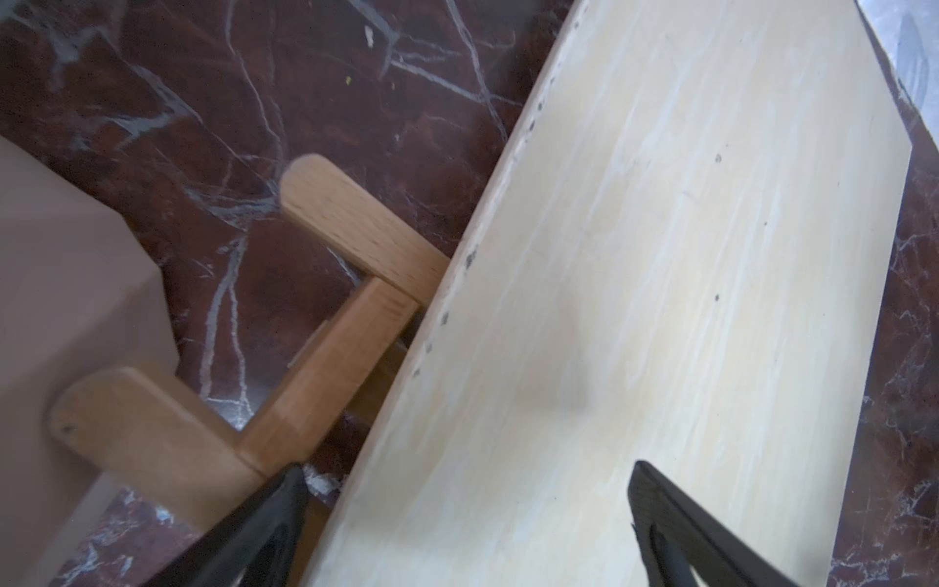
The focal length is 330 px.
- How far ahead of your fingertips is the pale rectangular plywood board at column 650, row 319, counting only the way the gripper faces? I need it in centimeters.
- 5 cm.
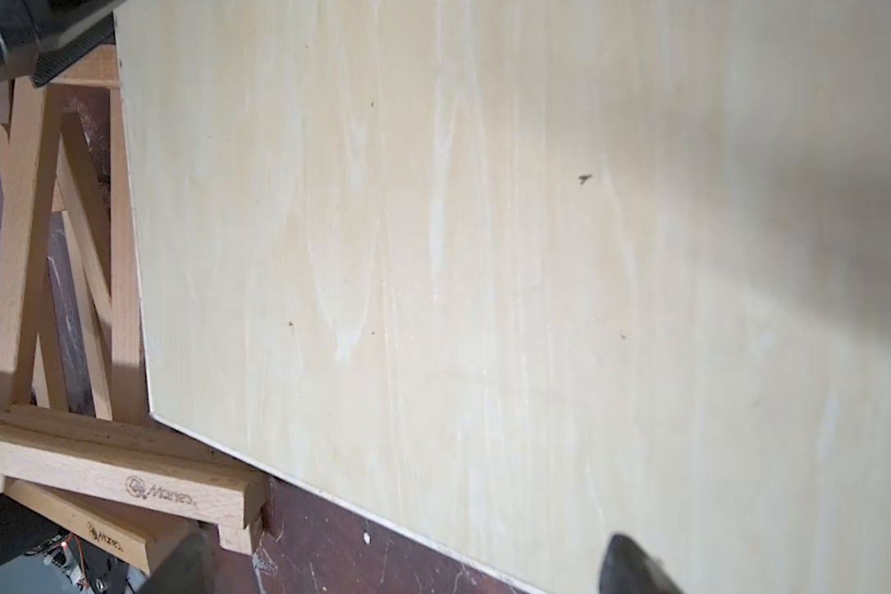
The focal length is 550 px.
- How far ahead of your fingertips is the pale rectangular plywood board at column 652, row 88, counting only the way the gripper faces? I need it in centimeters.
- 7 cm.
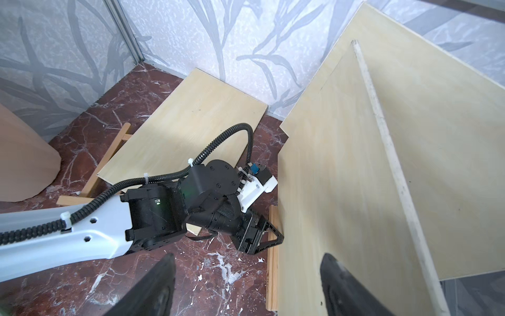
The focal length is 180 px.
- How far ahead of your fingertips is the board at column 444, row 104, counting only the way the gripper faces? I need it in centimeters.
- 24 cm.
